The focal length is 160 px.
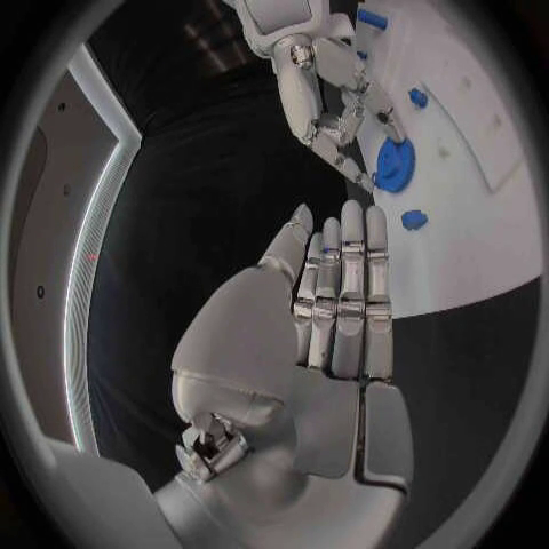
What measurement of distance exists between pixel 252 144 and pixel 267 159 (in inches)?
6.21

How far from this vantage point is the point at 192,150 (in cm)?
84.0

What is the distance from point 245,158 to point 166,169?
619 mm

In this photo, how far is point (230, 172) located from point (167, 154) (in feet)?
2.274

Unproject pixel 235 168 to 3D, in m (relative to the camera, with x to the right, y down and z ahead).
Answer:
(-0.221, -0.454, 0.725)

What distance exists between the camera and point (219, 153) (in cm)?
78.5

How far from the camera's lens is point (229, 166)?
73.9cm

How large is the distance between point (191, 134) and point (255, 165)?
71.3cm

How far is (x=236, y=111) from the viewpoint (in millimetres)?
866

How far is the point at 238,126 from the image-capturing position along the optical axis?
815 millimetres

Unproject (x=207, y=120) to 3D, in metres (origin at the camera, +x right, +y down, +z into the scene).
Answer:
(-0.537, -0.966, 0.894)

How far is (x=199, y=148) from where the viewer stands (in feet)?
2.735

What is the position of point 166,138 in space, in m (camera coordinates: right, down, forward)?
(-0.967, -0.964, 0.940)

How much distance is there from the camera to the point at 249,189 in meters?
0.671

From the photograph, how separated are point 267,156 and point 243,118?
0.424 m

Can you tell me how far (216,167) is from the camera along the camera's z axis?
29.79 inches

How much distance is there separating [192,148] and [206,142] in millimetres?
114

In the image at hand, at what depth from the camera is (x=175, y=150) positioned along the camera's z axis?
2.872 ft
